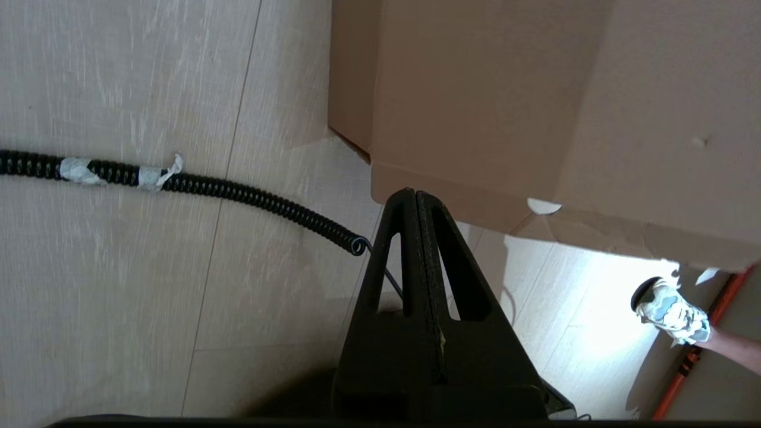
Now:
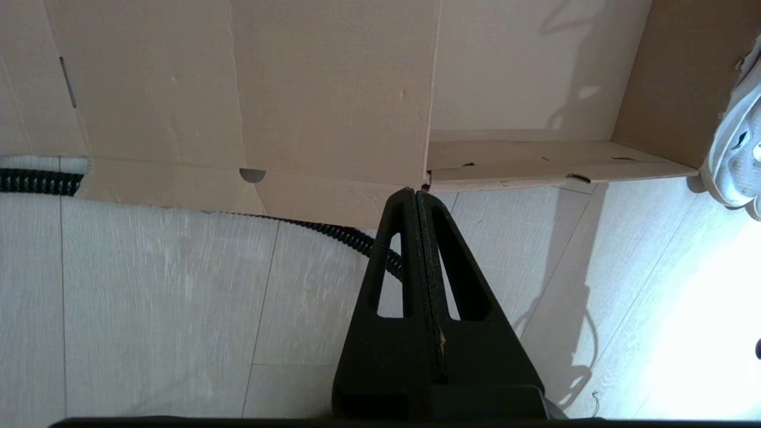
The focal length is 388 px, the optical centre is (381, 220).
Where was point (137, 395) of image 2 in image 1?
[61, 397]
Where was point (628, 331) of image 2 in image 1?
[538, 295]
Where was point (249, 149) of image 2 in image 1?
moved
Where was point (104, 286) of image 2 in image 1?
[20, 276]
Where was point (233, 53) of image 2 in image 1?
moved
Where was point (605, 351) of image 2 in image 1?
[521, 313]
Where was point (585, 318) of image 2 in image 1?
[503, 285]
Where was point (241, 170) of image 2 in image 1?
moved
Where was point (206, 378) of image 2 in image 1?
[143, 371]
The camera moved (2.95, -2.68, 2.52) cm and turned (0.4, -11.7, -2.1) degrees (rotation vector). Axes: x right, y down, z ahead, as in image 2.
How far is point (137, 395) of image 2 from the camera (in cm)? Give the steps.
In image 1: (61, 397)
Lens distortion: small
Without the rotation = (61, 397) rotated by (-0.4, 11.7, 2.1) degrees = (170, 368)
Shift in x = 170 − 137 = 33 px
Pixels from centre = 170 − 381 = -211 px
Depth = (focal length × move right − pixels from centre × move ahead) / shift = (388 × 2.95 − (-211) × 2.52) / 33 = (1144.6 − (-531.72)) / 33 = 1676.32 / 33 = 50.8 cm
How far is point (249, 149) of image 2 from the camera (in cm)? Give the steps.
In image 1: it moved, so can't triangulate
Depth by eye ≈ 34.5 cm
